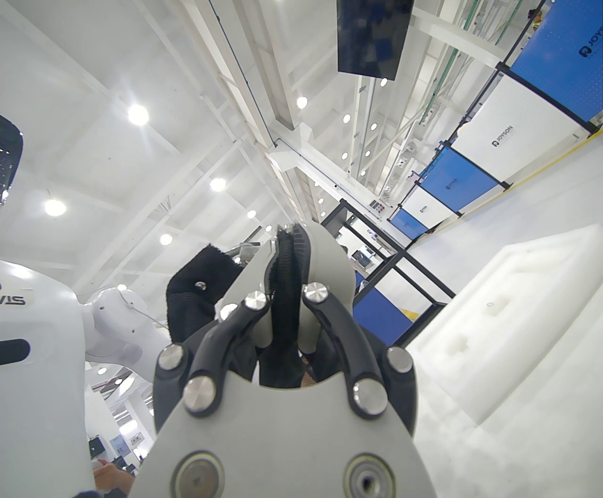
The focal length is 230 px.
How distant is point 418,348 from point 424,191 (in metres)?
4.44

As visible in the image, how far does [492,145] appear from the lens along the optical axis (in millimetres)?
2810

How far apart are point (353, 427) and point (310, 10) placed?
153.86 inches

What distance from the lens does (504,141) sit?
266.6 centimetres

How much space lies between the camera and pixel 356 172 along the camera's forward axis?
17.450 ft

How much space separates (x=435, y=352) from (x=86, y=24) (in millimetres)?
2903

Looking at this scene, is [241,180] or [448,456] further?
[241,180]

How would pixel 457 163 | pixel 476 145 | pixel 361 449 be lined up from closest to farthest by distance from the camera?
pixel 361 449 < pixel 476 145 < pixel 457 163

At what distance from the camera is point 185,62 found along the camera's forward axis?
220.3 centimetres

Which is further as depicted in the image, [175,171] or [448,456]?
[175,171]

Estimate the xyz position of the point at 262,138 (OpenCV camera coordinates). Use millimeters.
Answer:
(-478, -1476, 3084)

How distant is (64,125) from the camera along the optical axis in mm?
1812

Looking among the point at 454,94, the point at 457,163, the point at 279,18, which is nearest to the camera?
the point at 279,18

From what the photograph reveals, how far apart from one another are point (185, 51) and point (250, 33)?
2.547ft

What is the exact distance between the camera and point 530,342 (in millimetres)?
246

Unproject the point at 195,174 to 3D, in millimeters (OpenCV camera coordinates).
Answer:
(-1406, -977, 3101)

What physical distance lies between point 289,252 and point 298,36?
3.74m

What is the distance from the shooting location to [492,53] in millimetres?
2360

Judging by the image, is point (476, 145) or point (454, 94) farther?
point (454, 94)

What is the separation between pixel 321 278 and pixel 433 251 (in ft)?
13.58

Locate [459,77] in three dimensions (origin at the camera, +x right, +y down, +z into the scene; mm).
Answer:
(2951, -3032, 3756)

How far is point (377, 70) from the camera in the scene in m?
2.68

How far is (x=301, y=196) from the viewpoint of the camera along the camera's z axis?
16.702 ft
